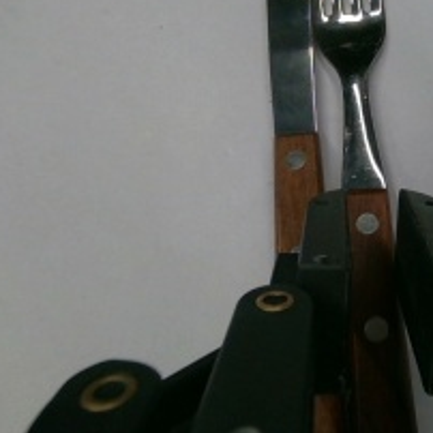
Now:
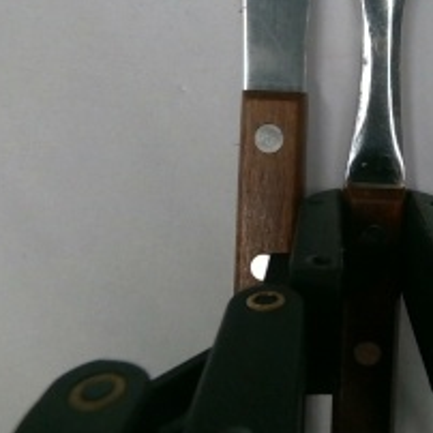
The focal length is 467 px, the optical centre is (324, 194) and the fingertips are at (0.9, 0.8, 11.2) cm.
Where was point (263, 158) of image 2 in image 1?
[292, 174]
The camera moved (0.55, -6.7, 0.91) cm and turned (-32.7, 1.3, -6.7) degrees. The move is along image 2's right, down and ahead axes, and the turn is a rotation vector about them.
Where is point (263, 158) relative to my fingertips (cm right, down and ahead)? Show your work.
Match in image 1: (292, 174)
Lens distortion: small
Corrected for the turn = (292, 174) rotated by (32.7, -1.3, 6.7) degrees = (294, -140)
Shift in y = -140 − 158 = -298 px
Pixels from centre = -140 − 194 = -334 px
Depth = (focal length × move down − pixels from centre × move ahead) / shift = (467 × (-6.7) − (-334) × 0.91) / (-298) = (-3128.9 − (-303.94)) / (-298) = -2824.96 / (-298) = 9.5 cm
Right of the camera = (x − centre x) × depth / focal length = (263 − 324) × 9.5 / 467 = -1.2 cm
Down from the camera = (y − centre y) × depth / focal length = (158 − 194) × 9.5 / 467 = -0.7 cm
From the fingertips = (right, down, depth) − fingertips = (-1.2, -0.7, 9.5) − (0.9, 0.8, 11.2) = (-2.1, -1.5, -1.7) cm
Would closing now pinch that exact spot? no
